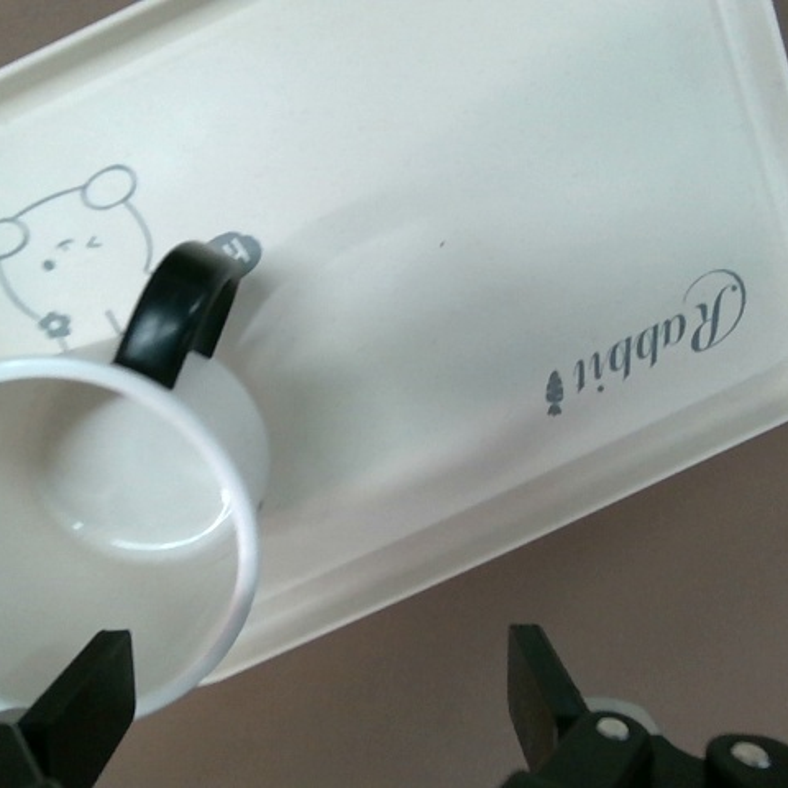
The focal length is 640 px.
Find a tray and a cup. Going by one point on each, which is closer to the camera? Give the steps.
Tray: at (529, 225), depth ≈ 22.7 cm
Cup: at (48, 501), depth ≈ 20.5 cm
Depths: 20.5 < 22.7
Closer to the camera: cup
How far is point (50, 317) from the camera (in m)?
0.221
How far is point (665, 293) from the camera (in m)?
0.236
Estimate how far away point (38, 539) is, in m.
0.196
